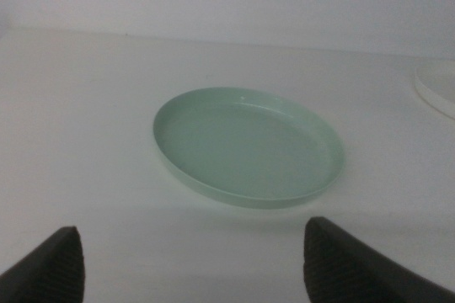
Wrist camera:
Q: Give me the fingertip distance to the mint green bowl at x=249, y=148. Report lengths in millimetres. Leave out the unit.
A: 268
